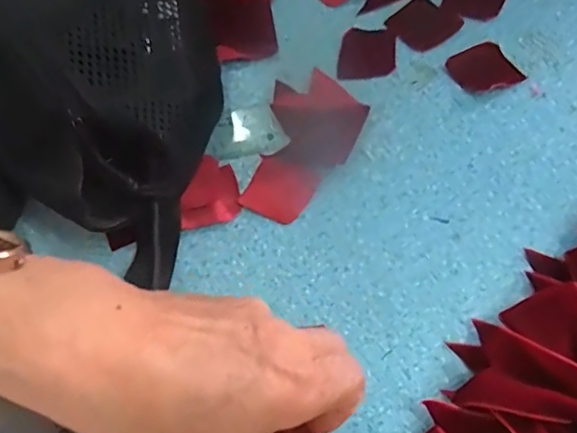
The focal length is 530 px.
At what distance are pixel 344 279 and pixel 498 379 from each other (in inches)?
3.40

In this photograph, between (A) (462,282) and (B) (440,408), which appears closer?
(B) (440,408)

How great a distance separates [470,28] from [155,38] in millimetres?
189

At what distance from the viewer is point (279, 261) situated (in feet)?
0.928

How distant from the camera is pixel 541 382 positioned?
0.239 meters

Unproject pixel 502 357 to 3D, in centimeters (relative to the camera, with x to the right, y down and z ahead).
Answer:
(10.0, 6.6, 24.7)

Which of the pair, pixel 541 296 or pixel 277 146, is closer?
pixel 541 296

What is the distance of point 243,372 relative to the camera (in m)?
0.188

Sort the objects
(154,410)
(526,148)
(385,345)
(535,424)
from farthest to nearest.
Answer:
(526,148)
(385,345)
(535,424)
(154,410)

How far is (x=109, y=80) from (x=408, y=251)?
6.81 inches

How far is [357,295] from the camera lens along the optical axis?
276 mm

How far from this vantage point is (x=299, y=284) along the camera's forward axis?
0.913ft

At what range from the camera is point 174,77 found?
262 millimetres

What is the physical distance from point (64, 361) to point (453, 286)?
19.0 centimetres

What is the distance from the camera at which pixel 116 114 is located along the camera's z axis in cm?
25.2

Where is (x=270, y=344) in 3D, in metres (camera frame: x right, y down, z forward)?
(-0.007, 0.048, 0.199)

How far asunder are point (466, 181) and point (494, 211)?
22mm

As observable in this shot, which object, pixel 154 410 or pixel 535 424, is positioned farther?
pixel 535 424

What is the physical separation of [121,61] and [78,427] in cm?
16.5

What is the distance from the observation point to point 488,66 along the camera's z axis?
12.30 inches

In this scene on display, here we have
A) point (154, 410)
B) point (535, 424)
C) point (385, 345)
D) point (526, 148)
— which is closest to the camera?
point (154, 410)

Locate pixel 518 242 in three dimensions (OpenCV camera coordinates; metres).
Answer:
(0.122, 0.014, 0.281)

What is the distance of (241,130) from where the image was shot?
30.8 cm
